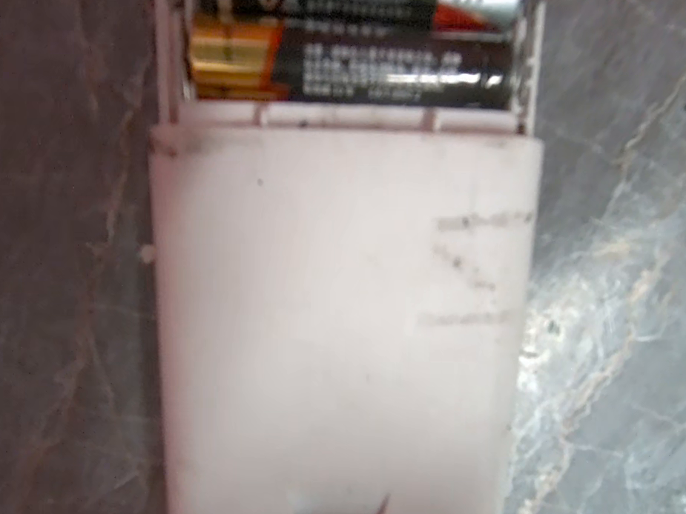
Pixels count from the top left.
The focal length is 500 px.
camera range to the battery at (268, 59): 6.6 cm
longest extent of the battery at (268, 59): 4.3 cm
